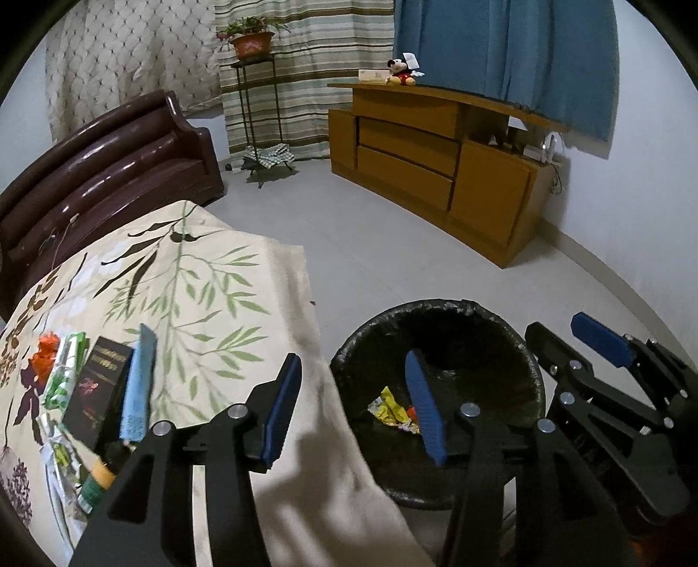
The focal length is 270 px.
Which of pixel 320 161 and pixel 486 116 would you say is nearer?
pixel 486 116

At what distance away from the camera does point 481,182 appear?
94.5 centimetres

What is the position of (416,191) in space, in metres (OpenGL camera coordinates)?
(0.325, 0.521, -1.278)

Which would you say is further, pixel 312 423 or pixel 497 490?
pixel 312 423

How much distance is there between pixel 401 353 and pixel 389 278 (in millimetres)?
743

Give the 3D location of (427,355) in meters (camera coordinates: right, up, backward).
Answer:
(0.108, -0.090, -0.369)

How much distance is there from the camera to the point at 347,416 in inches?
10.94

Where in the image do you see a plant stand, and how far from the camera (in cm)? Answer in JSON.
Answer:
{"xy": [277, 94], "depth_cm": 147.2}

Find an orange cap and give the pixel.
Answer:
(97, 482)

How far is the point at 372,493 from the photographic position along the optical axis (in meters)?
0.131

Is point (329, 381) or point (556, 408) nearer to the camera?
point (556, 408)

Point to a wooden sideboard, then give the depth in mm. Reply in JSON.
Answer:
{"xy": [436, 165], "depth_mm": 1088}

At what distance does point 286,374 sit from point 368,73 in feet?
5.386

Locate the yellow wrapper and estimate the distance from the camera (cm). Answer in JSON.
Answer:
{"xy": [390, 408], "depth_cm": 31.6}

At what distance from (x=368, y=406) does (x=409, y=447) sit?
73 mm

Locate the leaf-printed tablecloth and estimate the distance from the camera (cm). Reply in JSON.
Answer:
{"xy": [209, 301], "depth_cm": 19.4}

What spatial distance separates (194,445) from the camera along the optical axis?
0.202 feet

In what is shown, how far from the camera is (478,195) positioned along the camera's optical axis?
0.992 m

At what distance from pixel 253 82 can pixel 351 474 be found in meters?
2.174

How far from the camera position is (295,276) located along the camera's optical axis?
25.0 cm

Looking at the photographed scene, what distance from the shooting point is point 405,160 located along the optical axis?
1.225m

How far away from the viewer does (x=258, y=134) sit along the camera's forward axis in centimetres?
168.6

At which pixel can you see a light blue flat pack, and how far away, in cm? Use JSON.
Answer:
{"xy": [137, 388], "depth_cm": 12.8}
